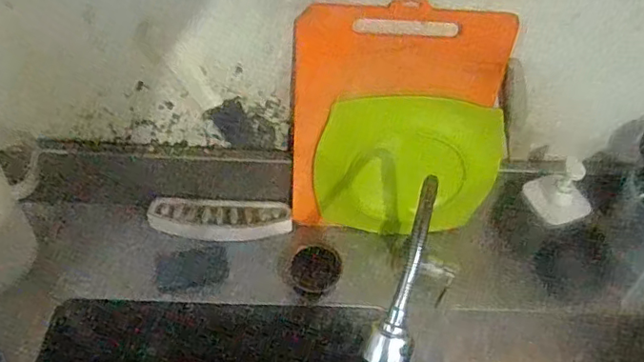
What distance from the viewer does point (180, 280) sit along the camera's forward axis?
0.81m

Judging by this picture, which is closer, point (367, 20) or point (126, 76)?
point (367, 20)

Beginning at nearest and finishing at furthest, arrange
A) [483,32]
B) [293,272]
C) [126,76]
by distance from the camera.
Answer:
[483,32] < [126,76] < [293,272]

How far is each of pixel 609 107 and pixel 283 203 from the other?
484mm

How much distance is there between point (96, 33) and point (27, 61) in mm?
100

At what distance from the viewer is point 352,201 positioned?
31.67 inches

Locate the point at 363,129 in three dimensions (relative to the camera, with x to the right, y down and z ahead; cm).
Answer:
(5.5, -6.9, 74.0)

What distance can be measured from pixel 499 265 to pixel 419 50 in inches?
14.79

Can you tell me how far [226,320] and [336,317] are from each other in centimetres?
15.5

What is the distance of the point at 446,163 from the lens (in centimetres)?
76.6

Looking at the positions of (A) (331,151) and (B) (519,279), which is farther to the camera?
(B) (519,279)

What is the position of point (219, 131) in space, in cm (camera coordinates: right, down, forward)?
(-14.5, -7.0, 78.9)

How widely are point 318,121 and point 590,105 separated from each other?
0.38 m

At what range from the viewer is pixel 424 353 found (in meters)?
0.73

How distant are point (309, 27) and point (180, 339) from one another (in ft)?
1.48

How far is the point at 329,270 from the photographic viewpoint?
80.2 cm

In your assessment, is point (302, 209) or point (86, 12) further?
point (302, 209)

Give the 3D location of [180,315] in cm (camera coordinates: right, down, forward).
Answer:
(-19.6, 18.7, 77.2)

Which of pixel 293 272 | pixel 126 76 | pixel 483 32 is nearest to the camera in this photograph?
pixel 483 32

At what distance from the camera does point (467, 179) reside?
78.4 cm

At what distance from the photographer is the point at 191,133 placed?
793 mm

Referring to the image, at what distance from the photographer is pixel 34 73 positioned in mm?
711

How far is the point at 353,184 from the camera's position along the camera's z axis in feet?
2.59
